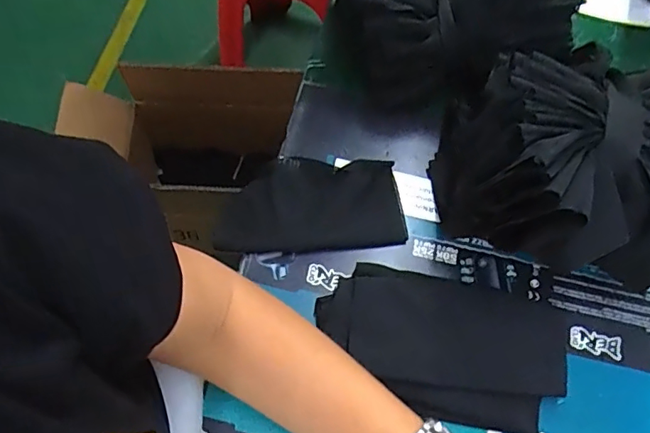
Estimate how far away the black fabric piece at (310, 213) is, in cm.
47.5
